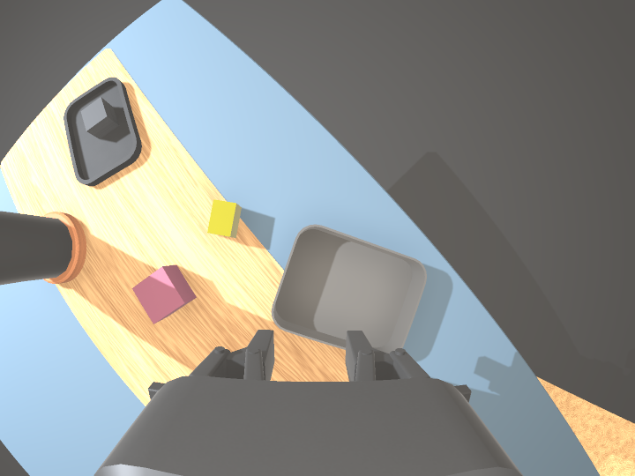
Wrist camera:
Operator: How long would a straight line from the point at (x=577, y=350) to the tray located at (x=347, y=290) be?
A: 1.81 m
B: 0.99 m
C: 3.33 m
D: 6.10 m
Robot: A
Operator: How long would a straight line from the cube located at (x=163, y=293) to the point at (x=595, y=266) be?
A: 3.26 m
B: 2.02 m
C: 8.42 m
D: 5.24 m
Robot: B
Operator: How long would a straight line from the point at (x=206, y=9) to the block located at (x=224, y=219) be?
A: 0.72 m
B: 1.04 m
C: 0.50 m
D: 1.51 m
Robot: D
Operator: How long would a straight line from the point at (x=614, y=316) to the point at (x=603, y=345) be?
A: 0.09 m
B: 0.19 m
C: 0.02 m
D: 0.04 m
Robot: B
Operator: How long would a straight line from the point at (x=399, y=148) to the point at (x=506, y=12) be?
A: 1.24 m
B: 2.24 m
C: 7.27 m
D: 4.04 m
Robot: A
